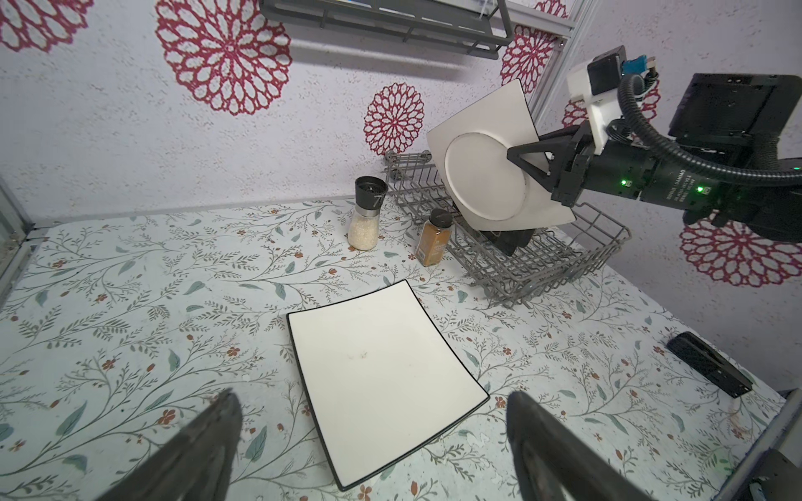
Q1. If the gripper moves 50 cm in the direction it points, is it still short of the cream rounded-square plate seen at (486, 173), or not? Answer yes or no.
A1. No.

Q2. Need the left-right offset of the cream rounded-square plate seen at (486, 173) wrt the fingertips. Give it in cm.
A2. 18.5 cm to the right.

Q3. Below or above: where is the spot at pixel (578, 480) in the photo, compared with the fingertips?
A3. Below.

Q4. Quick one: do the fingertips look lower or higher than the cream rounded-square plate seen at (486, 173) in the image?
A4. Lower.

